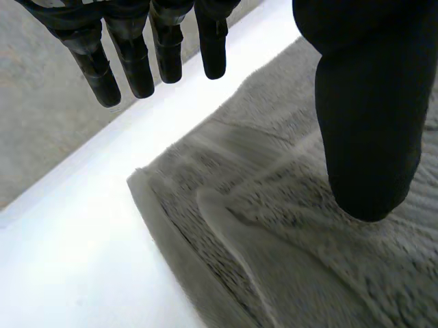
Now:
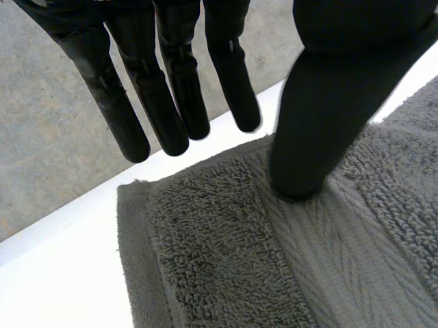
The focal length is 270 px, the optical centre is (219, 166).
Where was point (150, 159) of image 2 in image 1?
[136, 105]
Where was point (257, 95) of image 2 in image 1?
[239, 21]
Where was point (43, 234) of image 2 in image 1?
[39, 195]
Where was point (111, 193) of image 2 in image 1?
[102, 143]
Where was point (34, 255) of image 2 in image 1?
[35, 213]
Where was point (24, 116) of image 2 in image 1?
out of view
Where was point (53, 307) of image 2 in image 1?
[67, 248]
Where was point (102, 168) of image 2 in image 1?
[87, 122]
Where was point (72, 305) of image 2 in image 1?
[88, 242]
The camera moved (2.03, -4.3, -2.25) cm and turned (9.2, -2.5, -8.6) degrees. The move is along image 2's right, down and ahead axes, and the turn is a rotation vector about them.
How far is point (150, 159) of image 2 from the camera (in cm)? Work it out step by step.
Same point in image 1: (136, 105)
Lens distortion: small
Corrected for the turn = (136, 105) rotated by (-9.2, 2.5, 8.6) degrees = (157, 139)
Disparity in y = 139 - 159 = -20 px
Pixels from centre = 139 - 166 = -27 px
Depth = (focal length * move down - pixels from centre * move ahead) / disparity = (270 * (-4.3) - (-27) * (-2.25)) / (-20) = (-1161 - 60.75) / (-20) = -1221.75 / (-20) = 61.1 cm
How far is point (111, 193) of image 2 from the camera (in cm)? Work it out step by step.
Same point in image 1: (102, 143)
Lens distortion: small
Corrected for the turn = (102, 143) rotated by (-9.2, 2.5, 8.6) degrees = (118, 170)
Disparity in y = 170 - 193 = -23 px
Pixels from centre = 170 - 166 = 4 px
Depth = (focal length * move down - pixels from centre * move ahead) / disparity = (270 * (-4.3) - 4 * (-2.25)) / (-23) = (-1161 - (-9)) / (-23) = -1152 / (-23) = 50.1 cm
